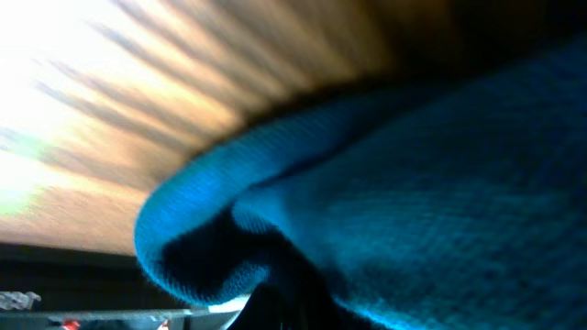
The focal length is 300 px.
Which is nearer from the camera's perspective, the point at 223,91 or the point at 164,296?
the point at 223,91

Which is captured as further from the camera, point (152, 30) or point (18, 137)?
point (18, 137)

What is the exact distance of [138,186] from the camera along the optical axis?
82mm

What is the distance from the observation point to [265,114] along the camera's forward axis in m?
0.057

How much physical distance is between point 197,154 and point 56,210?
0.063 m

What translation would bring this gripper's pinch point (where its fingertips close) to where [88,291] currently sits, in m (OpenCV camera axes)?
(-0.100, 0.028, 0.049)

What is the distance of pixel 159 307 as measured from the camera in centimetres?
15.9

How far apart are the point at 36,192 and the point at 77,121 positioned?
0.149 feet

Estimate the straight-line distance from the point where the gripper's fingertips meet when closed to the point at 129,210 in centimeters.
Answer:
5.7

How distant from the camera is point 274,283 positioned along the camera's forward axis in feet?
0.243

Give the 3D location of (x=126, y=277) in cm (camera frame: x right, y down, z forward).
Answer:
(-9.1, 6.1, 16.0)

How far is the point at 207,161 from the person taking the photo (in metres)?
0.067

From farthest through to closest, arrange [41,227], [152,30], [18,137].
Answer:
[41,227]
[18,137]
[152,30]

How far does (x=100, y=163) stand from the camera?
70mm

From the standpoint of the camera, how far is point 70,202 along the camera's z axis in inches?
3.54

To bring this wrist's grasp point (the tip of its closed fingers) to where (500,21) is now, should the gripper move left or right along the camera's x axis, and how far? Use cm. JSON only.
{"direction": "right", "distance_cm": 3.1}

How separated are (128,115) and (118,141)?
11mm

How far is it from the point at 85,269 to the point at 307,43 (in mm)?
168

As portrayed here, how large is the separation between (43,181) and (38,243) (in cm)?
7.6

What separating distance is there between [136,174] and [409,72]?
68 mm

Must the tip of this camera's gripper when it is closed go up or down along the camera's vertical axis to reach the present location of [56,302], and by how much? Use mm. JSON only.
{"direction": "down", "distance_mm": 28}

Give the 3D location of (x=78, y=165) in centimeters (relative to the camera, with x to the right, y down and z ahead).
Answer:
(-5.2, 0.0, 7.0)

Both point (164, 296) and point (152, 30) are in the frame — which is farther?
point (164, 296)

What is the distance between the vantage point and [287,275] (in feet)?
0.250

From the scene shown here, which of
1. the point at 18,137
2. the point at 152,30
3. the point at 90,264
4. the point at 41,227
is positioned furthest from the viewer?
the point at 90,264

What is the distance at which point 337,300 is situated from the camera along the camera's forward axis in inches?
2.61

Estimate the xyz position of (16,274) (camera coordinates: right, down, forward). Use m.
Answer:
(-0.122, 0.048, 0.130)
